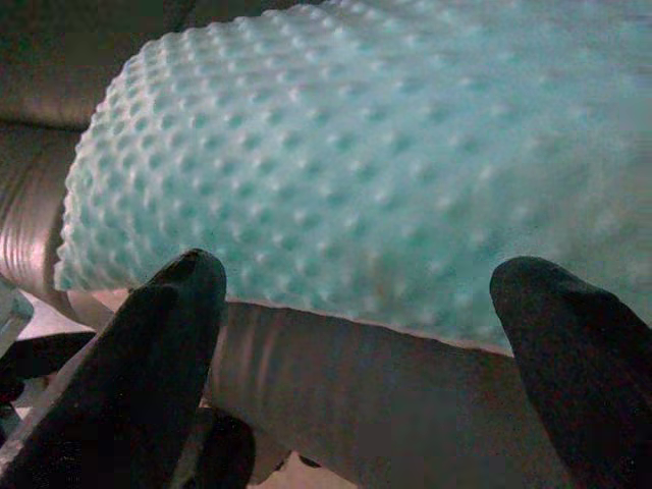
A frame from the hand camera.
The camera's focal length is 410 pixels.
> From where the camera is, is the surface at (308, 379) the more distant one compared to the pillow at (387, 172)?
Yep.
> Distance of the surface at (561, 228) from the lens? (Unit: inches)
4.7 inches.
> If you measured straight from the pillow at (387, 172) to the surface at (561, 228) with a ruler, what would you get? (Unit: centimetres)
5.6 centimetres.
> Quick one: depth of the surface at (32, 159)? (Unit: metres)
0.492 metres.
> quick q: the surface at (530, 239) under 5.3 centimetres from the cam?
Nope.
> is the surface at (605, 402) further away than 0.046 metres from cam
Yep.
